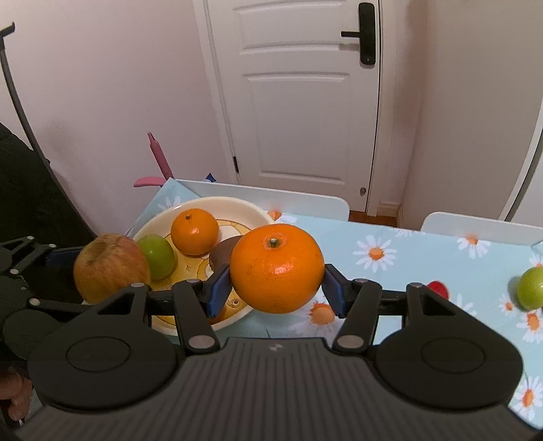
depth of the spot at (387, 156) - 114.9 centimeters
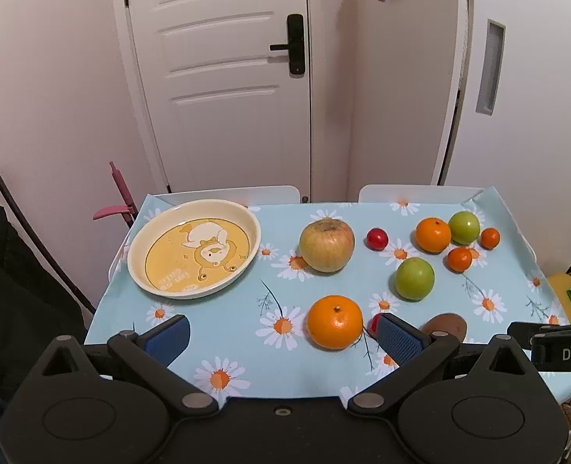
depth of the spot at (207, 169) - 144.7 centimeters
